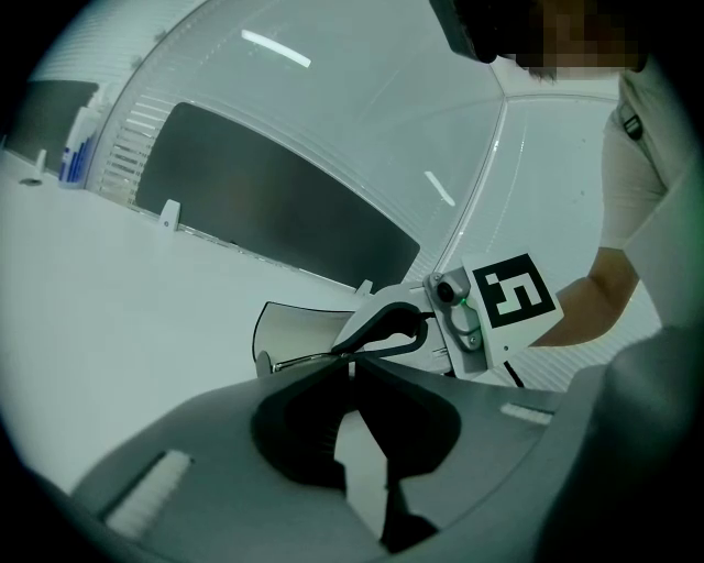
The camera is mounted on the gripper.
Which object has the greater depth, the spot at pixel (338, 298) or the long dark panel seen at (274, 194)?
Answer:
The spot at pixel (338, 298)
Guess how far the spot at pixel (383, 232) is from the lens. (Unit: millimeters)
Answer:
515 millimeters
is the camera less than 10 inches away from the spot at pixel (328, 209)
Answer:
No
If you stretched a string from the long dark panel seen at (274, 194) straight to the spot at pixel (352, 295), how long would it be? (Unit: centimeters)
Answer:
37.6 centimeters
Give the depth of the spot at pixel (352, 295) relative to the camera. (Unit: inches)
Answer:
21.8 inches
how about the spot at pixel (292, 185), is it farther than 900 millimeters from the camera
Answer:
No
